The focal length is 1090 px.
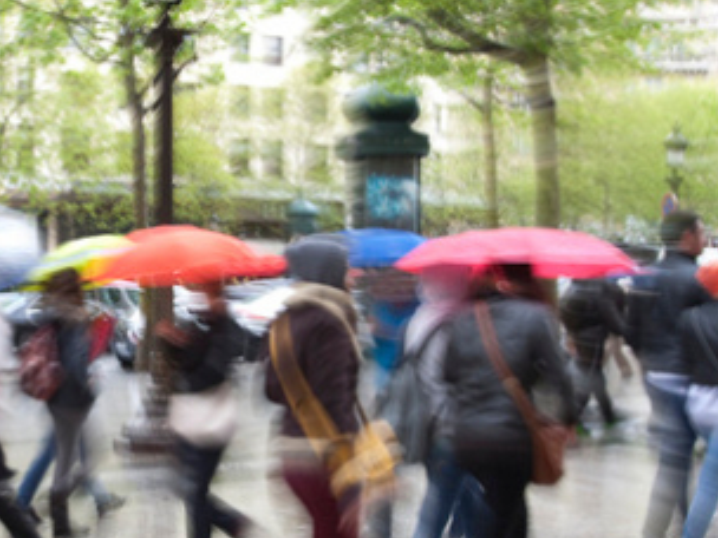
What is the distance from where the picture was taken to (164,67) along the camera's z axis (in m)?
9.48

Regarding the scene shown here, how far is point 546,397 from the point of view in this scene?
4.28 m

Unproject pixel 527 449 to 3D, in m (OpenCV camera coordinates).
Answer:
(0.61, 0.67, 4.24)

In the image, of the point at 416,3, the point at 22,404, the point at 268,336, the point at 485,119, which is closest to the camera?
the point at 268,336

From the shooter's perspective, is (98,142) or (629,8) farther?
(98,142)

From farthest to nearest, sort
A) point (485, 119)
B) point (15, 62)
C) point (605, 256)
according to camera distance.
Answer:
point (15, 62)
point (485, 119)
point (605, 256)

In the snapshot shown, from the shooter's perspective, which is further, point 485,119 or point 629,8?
point 485,119

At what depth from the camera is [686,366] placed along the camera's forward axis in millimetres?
5986

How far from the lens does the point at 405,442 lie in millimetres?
6026

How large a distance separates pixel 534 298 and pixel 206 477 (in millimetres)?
1720

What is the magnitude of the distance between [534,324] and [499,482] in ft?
1.99

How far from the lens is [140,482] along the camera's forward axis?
7885 millimetres

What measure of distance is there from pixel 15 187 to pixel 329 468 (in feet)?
96.2

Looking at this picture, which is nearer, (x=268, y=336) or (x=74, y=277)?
(x=268, y=336)

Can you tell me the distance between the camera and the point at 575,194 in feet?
125

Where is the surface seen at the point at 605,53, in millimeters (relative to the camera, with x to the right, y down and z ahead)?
(2530, -2268, 12121)

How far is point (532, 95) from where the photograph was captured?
1107 cm

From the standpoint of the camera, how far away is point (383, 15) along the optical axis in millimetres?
11023

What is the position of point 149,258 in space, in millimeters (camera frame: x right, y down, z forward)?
(-1009, -52, 5220)

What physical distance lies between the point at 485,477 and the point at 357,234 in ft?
14.4

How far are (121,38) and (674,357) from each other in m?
11.0

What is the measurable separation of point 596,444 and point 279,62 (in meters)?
36.4

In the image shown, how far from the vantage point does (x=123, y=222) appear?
121 ft
